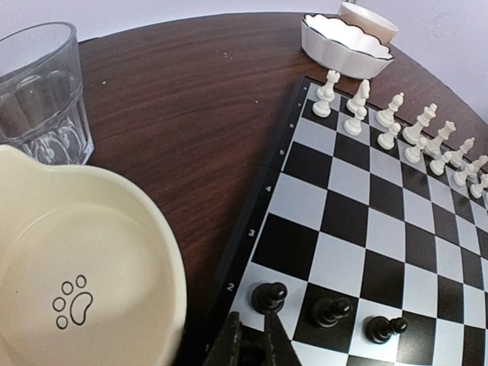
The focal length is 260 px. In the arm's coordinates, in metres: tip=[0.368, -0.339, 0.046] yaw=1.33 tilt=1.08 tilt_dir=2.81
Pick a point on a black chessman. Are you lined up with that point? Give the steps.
Black chessman: at (380, 328)
Spot straight below the gripper: (247, 328)
Gap right in the picture ≈ 0.067 m
Gap up in the picture ≈ -0.005 m
Picture right, in the arm's axes = (cos(yaw), sin(yaw)) = (cos(1.33), sin(1.33)) = (0.238, 0.971)
Picture up, in the arm's axes = (-sin(yaw), cos(yaw)) = (-0.971, 0.238)
Move = gap right × picture right + gap up × picture up = 0.067 × (0.238, 0.971) + (-0.005) × (-0.971, 0.238) = (0.021, 0.064) m
New position = tip + move = (0.368, -0.339) + (0.021, 0.064) = (0.389, -0.275) m
Length of the move = √(0.021² + 0.064²) = 0.067 m
Lined up (within 0.02 m)? 0.067 ≥ 0.02, so no
